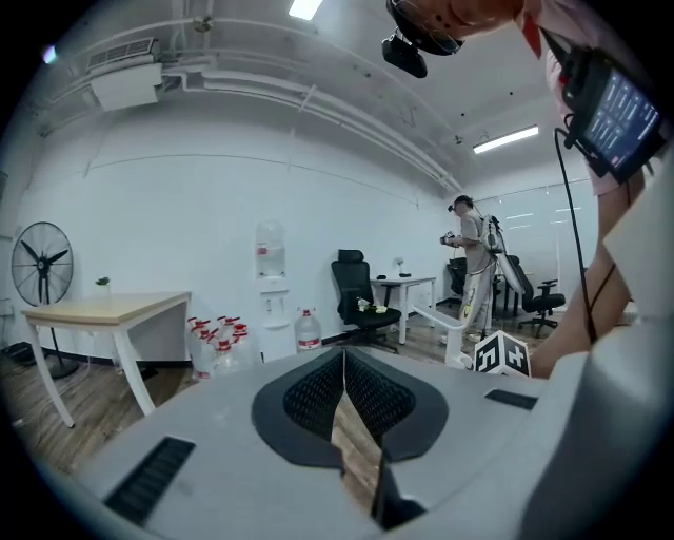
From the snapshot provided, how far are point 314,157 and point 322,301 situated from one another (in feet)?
5.76

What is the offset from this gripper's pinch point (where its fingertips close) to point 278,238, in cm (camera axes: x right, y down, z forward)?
(-56.0, -32.3, 119.9)

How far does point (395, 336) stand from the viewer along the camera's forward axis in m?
1.86

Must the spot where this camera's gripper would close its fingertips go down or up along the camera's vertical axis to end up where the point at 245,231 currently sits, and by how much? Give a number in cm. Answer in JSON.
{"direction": "up", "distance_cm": 41.5}

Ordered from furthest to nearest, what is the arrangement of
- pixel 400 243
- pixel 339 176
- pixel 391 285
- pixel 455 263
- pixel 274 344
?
1. pixel 455 263
2. pixel 400 243
3. pixel 339 176
4. pixel 391 285
5. pixel 274 344

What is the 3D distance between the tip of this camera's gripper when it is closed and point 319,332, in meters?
1.48

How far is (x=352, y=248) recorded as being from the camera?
1.97m

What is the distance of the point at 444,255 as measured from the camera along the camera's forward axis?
334.9cm

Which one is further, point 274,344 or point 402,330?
point 402,330

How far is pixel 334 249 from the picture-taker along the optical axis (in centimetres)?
183.3

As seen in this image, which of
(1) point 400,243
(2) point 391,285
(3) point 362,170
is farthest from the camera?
(1) point 400,243

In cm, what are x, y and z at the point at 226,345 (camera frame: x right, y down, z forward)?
(-65.1, 42.8, 73.1)

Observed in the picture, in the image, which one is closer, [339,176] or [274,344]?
[274,344]

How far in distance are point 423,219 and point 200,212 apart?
3.44 m

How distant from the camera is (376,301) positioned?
211.1 centimetres

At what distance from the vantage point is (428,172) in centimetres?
246.5

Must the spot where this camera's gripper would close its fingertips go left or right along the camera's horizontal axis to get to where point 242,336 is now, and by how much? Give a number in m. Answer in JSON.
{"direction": "left", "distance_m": 0.680}

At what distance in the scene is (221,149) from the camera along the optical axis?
3.822 feet

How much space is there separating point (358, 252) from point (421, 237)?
5.402 feet

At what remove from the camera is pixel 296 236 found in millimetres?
1599

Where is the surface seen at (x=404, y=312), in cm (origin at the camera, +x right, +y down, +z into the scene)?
(69.9, 47.8, 166.6)

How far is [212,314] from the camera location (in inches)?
46.12

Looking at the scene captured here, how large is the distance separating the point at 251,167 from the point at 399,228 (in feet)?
7.30

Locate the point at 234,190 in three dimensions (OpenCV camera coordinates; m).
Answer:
(-1.044, -0.771, 1.268)

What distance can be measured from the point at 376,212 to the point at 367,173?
62.6 centimetres

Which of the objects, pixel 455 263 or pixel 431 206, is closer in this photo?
pixel 455 263

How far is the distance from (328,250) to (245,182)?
112.9 centimetres
